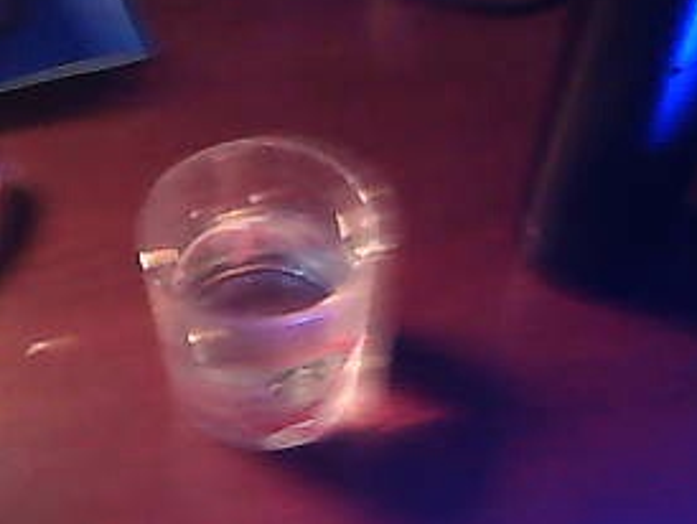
Find the real distance, not the image one, between the spot at (403, 403) and the spot at (268, 242). I need it in cm. Roughly is fine.
8 cm
I'd like the distance from the camera to the spot at (535, 347). I need it in cm. Roughly is fine.
46 cm
I'm wondering how far the spot at (484, 375) is from the spot at (642, 136). I need it in cm. Roughly is fine.
11 cm
What is the distance between the camera and the spot at (685, 365), in cm? Roughly is fine.
46 cm
how far away is the spot at (685, 365) from the spot at (69, 497)
I need it in cm. Roughly is fine.
24 cm
What's the z-distance of the spot at (268, 242) from the camera, in cm? Roughly is fine.
43 cm
What's the camera depth reading for the spot at (642, 136), in cm? Roughly is fine.
41 cm
Work out how far the spot at (403, 403) is from the camera's viewpoint. I need it in cm. Roughly is fine.
45 cm
